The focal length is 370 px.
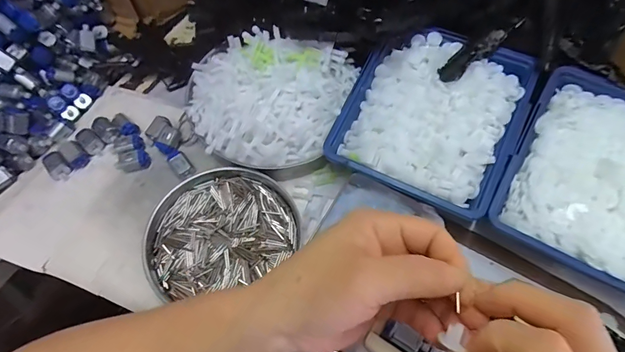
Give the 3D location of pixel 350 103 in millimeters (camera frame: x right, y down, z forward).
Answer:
(35, -66, 338)

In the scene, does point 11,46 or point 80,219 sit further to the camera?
point 11,46

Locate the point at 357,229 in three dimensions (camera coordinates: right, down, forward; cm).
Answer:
(2.4, 2.8, 19.5)

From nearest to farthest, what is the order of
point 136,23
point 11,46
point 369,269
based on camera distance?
point 369,269
point 11,46
point 136,23

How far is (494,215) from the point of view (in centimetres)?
29.5

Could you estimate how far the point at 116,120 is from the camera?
0.385m

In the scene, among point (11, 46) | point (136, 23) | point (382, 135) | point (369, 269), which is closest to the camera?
point (369, 269)

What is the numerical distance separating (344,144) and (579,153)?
0.629ft

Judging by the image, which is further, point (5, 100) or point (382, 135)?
point (5, 100)

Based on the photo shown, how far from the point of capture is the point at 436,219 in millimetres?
334

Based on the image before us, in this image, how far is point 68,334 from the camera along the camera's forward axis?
0.245m

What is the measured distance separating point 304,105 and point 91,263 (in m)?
0.242

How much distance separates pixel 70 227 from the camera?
34.2 centimetres

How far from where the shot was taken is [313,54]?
35.8 centimetres

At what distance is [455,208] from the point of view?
12.03 inches

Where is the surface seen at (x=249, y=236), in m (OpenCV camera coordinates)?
(-0.058, 0.056, 0.336)

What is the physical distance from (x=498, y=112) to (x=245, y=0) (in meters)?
0.289

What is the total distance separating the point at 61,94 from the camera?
1.325 feet

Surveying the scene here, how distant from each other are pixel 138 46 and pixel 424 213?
1.250 feet

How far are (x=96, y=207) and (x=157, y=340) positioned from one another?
0.638ft

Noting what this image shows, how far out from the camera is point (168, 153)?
1.236ft

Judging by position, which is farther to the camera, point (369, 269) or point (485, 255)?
point (485, 255)

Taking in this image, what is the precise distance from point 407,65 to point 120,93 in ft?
1.059
